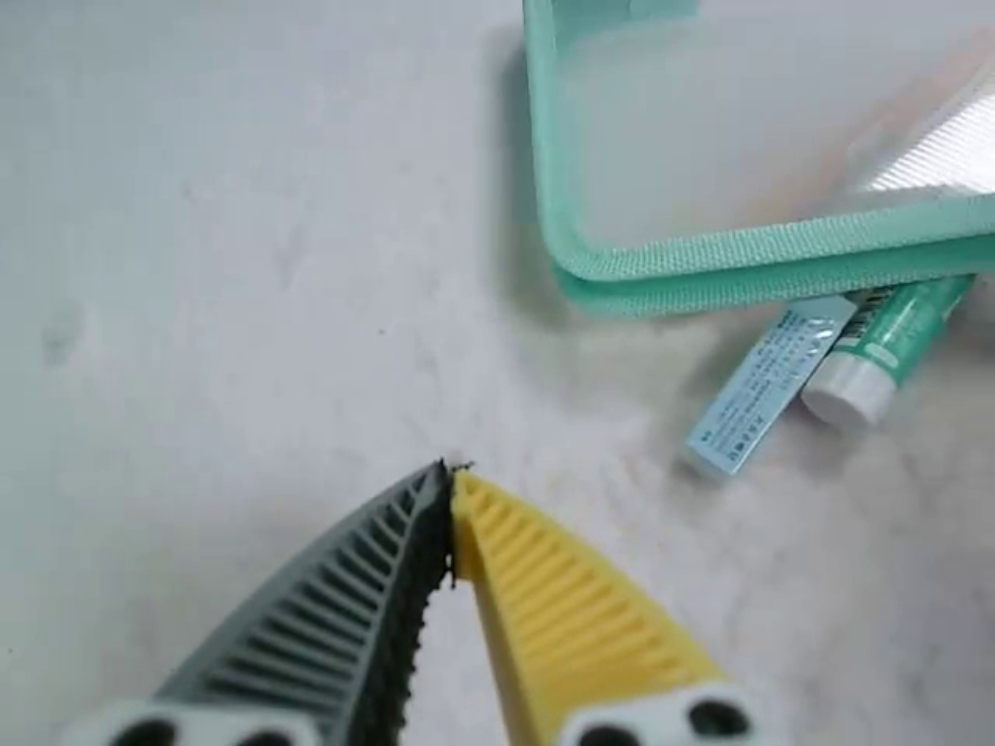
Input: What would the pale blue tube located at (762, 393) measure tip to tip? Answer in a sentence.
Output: My estimate is 5.8 cm.
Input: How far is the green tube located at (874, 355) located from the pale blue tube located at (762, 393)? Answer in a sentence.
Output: I get 2.8 cm.
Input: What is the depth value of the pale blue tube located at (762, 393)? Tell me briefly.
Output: Close to 18.0 cm.
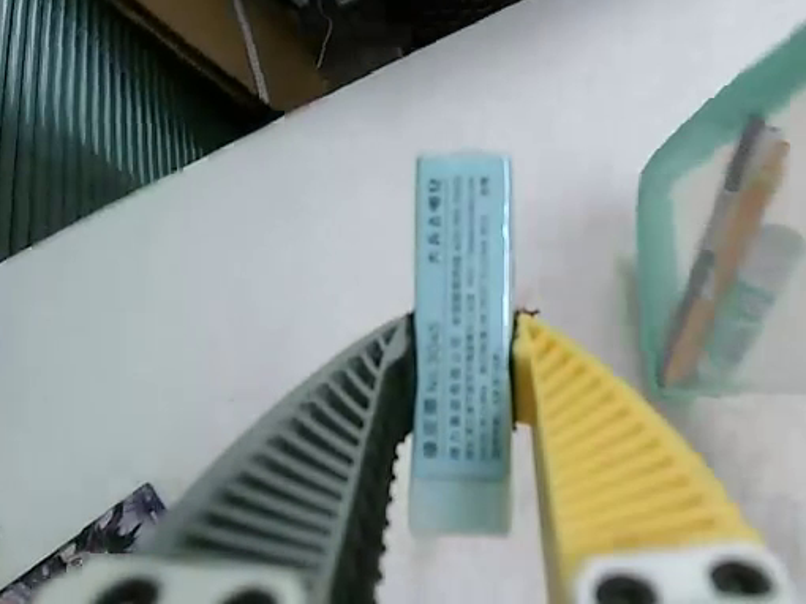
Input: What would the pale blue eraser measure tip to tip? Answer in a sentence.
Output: My estimate is 6.7 cm.
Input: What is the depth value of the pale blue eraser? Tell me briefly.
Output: Close to 13.2 cm.
